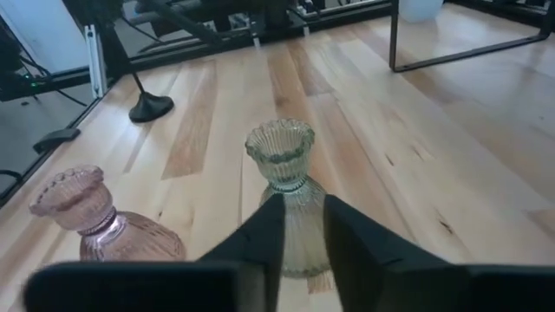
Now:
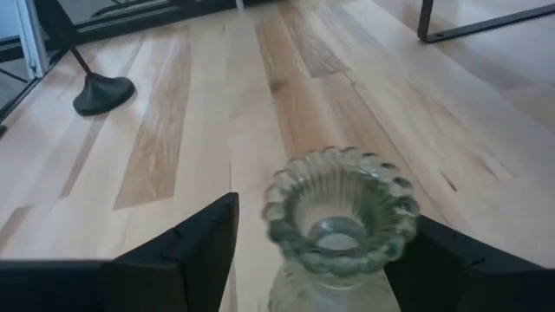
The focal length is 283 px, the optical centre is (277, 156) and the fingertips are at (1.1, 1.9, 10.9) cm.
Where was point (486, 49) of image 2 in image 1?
[438, 77]
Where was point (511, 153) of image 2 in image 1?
[435, 144]
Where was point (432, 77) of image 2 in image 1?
[393, 96]
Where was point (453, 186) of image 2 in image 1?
[392, 162]
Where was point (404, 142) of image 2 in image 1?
[364, 136]
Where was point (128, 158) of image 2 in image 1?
[170, 148]
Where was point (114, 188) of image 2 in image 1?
[160, 167]
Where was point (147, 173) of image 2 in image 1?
[184, 158]
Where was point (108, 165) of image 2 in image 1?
[156, 153]
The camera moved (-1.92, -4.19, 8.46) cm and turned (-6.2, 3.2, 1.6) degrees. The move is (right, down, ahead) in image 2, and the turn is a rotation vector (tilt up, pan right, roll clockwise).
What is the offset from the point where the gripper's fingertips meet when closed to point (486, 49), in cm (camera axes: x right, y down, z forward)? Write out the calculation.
In image 1: (438, 77)
Lens distortion: small
Without the rotation = (438, 77) rotated by (6.2, -3.2, -1.6) degrees = (421, 41)
Shift in x = 421 - 486 = -65 px
Pixels from centre = 421 - 277 = 144 px
Depth = (focal length * move right - pixels from centre * move ahead) / shift = (283 * (-1.92) - 144 * 8.46) / (-65) = (-543.36 - 1218.24) / (-65) = -1761.6 / (-65) = 27.1 cm
Right of the camera ~ 20.3 cm
Down from the camera ~ -10.4 cm
Offset = (right, down, depth) - fingertips = (20.3, -10.4, 27.1) - (1.1, 1.9, 10.9) = (19.2, -12.3, 16.2) cm
Between the fingers? no
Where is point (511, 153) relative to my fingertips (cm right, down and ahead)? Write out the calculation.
In image 1: (435, 144)
Lens distortion: small
Without the rotation = (435, 144) rotated by (6.2, -3.2, -1.6) degrees = (416, 110)
Shift in x = 416 - 511 = -95 px
Pixels from centre = 416 - 277 = 139 px
Depth = (focal length * move right - pixels from centre * move ahead) / shift = (283 * (-1.92) - 139 * 8.46) / (-95) = (-543.36 - 1175.94) / (-95) = -1719.3 / (-95) = 18.1 cm
Right of the camera = (x - centre x) * depth / focal length = (511 - 277) * 18.1 / 283 = 15.0 cm
Down from the camera = (y - centre y) * depth / focal length = (153 - 156) * 18.1 / 283 = -0.2 cm
Offset = (right, down, depth) - fingertips = (15.0, -0.2, 18.1) - (1.1, 1.9, 10.9) = (13.9, -2.1, 7.2) cm
Between the fingers? no
